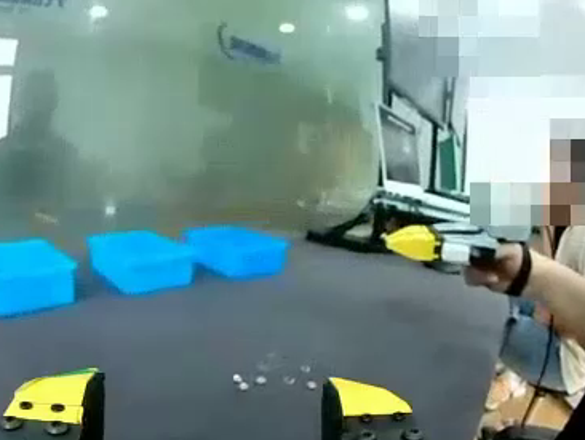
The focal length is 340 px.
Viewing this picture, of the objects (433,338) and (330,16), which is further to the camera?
(330,16)

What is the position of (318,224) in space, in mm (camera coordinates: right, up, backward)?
(96, -16, -1233)

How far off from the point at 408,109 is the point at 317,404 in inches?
44.58

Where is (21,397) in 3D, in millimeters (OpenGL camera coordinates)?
(-68, -47, -58)

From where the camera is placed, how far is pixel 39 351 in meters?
0.230

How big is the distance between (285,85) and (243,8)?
10.61 inches

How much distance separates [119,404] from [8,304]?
20.4cm

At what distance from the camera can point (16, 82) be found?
1.429ft

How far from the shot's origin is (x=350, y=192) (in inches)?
54.20

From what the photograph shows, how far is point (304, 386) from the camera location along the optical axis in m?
0.269

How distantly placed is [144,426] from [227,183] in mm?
742

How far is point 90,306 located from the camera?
346 mm

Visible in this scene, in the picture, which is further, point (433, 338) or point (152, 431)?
point (433, 338)

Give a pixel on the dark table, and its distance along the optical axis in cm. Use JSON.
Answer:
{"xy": [176, 346], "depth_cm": 30.2}

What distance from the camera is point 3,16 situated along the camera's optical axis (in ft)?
1.233

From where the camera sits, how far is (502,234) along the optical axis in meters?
0.337

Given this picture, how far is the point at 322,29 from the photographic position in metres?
1.091

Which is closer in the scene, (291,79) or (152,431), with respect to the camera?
(152,431)
